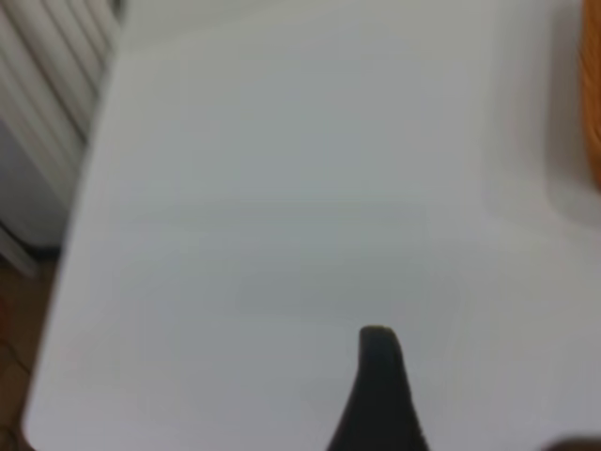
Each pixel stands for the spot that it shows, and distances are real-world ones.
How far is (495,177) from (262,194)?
0.235 m

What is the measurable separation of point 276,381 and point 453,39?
0.438 meters

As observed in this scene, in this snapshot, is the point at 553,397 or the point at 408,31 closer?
the point at 553,397

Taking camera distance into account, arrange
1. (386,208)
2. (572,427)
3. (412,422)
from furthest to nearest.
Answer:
1. (386,208)
2. (572,427)
3. (412,422)

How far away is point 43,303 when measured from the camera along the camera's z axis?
1.574 metres

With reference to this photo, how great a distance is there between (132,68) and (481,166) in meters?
0.418

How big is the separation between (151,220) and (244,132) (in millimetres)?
139

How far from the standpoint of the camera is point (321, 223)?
570mm

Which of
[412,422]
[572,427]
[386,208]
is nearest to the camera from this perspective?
[412,422]

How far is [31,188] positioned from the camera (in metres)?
1.225

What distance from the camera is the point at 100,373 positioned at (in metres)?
0.515

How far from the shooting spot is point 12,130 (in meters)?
1.039

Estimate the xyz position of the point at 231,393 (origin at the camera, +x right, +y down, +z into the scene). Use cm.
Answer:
(-6.5, 13.9, 49.7)

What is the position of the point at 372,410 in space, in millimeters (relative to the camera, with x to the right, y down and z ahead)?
(10, 28, 92)

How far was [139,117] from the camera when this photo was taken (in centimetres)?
65.4

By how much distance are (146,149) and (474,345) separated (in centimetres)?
39.4

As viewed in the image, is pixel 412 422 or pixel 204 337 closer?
pixel 412 422

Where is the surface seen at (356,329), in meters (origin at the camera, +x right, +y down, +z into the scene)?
(0.044, 0.087, 0.515)

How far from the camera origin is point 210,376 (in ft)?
1.661

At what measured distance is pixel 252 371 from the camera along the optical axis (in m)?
0.505

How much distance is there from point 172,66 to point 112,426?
0.411 meters

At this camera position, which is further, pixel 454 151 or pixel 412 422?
pixel 454 151

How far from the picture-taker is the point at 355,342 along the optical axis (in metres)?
0.509
